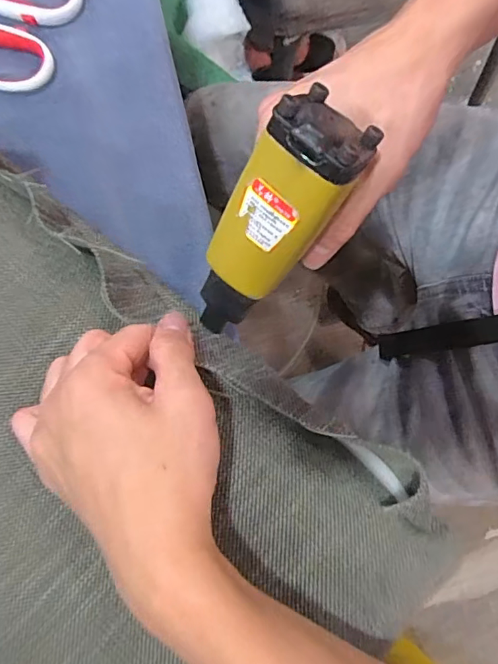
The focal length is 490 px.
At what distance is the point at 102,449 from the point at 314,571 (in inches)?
4.96

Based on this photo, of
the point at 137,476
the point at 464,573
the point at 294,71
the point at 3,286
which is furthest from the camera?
the point at 294,71

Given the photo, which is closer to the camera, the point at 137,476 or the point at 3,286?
the point at 137,476

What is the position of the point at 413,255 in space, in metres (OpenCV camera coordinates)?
(0.157, -0.073, 0.473)

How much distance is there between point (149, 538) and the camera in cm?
19.3

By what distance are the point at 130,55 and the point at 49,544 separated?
358 mm

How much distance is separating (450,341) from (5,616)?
1.229 ft

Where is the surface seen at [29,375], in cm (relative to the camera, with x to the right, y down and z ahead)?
(-12.8, 2.6, 27.9)

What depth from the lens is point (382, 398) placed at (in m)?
0.463

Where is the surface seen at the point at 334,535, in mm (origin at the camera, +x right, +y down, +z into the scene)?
(45, 107, 250)

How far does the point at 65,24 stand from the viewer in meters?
0.394

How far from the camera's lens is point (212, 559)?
7.76 inches

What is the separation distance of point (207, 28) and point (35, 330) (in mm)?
587

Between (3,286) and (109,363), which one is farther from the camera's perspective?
(3,286)

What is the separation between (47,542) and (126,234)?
0.690 ft

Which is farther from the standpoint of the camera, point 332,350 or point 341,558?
point 332,350

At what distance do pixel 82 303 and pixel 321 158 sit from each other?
167 millimetres

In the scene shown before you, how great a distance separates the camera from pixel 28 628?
0.244 m

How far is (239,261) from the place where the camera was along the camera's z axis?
248 mm

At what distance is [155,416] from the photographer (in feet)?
0.723

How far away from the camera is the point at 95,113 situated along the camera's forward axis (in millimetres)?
382

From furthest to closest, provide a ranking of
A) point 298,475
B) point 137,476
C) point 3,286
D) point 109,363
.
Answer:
1. point 3,286
2. point 298,475
3. point 109,363
4. point 137,476

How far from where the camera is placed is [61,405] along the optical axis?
22.5 cm
